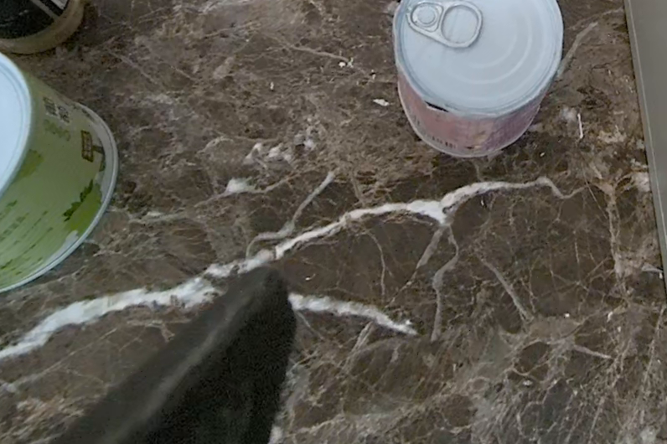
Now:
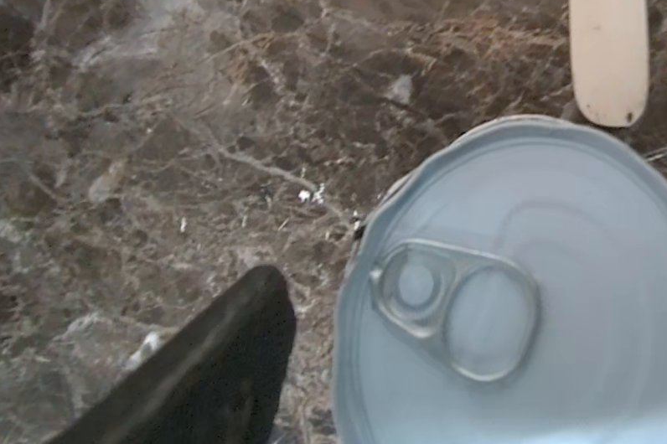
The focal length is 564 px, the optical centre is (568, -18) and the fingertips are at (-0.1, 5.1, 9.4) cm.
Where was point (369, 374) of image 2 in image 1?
[408, 51]
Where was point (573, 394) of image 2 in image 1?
[500, 49]
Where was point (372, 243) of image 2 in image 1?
[405, 1]
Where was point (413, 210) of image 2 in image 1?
out of view
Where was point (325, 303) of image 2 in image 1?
[360, 116]
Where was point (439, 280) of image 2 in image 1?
[436, 12]
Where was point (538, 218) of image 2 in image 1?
out of view
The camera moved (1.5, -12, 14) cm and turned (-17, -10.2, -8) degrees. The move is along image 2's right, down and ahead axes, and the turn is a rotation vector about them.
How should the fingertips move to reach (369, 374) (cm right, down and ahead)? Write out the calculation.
In image 1: (408, 51)
Lens distortion: small
With the camera's turn undone = (408, 51) rotated by (17, 10.2, 8) degrees = (515, -133)
Disparity in y = -133 − 374 = -507 px
Pixels from centre = -133 − (-18) = -115 px
Depth = (focal length × move down − pixels from centre × move ahead) ÷ disparity = (564 × (-12) − (-115) × 14) ÷ (-507) = (-6768 − (-1610)) ÷ (-507) = -5158 ÷ (-507) = 10.2 cm
Right of the camera ≈ -3.6 cm
Down from the camera ≈ 6.6 cm
From the fingertips = (right, down, depth) − fingertips = (-3.6, 6.6, 10.2) − (-0.1, 5.1, 9.4) = (-3.5, 1.5, 0.8) cm
Between the fingers? maybe
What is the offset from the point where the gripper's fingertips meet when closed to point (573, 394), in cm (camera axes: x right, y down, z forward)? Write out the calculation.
In image 1: (500, 49)
Lens distortion: small
With the camera's turn undone = (500, 49) rotated by (17, 10.2, 8) degrees = (604, -123)
Disparity in y = -123 − 394 = -517 px
Pixels from centre = -123 − (-18) = -105 px
Depth = (focal length × move down − pixels from centre × move ahead) ÷ disparity = (564 × (-12) − (-105) × 14) ÷ (-517) = (-6768 − (-1470)) ÷ (-517) = -5298 ÷ (-517) = 10.2 cm
Right of the camera ≈ 0.1 cm
Down from the camera ≈ 6.9 cm
From the fingertips = (right, down, depth) − fingertips = (0.1, 6.9, 10.2) − (-0.1, 5.1, 9.4) = (0.2, 1.8, 0.8) cm
Between the fingers? no
